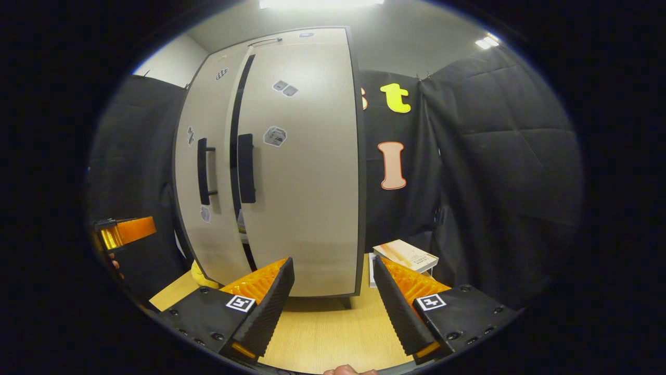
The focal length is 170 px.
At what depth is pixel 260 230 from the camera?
28.4 centimetres

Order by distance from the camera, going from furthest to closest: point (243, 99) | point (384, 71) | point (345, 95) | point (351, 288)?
1. point (384, 71)
2. point (351, 288)
3. point (345, 95)
4. point (243, 99)

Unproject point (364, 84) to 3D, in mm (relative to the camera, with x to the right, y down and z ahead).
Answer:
(203, -794, 852)

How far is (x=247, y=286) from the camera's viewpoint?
8.4 centimetres

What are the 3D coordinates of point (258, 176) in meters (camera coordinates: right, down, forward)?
(-0.134, -0.029, 0.270)

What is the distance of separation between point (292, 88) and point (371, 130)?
68.6 centimetres

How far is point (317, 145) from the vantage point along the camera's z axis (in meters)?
0.287

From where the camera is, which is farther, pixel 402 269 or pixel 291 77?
pixel 291 77

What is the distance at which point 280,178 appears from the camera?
0.280 m

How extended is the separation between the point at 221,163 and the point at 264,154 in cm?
8.2

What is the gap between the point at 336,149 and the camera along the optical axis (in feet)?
0.974

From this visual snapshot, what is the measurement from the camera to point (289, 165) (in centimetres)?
28.0

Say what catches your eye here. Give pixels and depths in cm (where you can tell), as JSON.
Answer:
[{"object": "book", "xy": [406, 255], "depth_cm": 59.0}, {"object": "light wooden table", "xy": [322, 333]}]

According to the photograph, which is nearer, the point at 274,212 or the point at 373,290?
the point at 274,212

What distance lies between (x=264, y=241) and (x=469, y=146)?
92.2 cm

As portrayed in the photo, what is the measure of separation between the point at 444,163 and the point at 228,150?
1.050m

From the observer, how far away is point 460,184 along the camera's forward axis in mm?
701

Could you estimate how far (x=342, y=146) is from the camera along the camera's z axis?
298 mm
